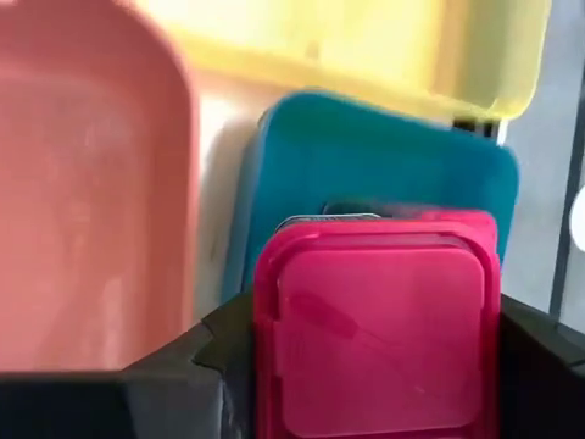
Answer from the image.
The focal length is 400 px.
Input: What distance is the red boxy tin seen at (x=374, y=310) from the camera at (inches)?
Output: The red boxy tin seen at (x=374, y=310) is at a depth of 2.7in.
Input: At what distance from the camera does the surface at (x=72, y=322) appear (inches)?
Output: The distance between the lens and the surface at (x=72, y=322) is 7.4in.
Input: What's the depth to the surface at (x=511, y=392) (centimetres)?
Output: In camera coordinates, the surface at (x=511, y=392) has a depth of 7.1cm.
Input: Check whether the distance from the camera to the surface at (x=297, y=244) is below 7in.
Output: Yes.
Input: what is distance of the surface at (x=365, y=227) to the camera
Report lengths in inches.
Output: The range from the camera to the surface at (x=365, y=227) is 2.8in.
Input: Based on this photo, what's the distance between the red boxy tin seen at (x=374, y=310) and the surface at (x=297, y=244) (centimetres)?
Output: The 3D distance between the red boxy tin seen at (x=374, y=310) and the surface at (x=297, y=244) comes to 1.8cm.
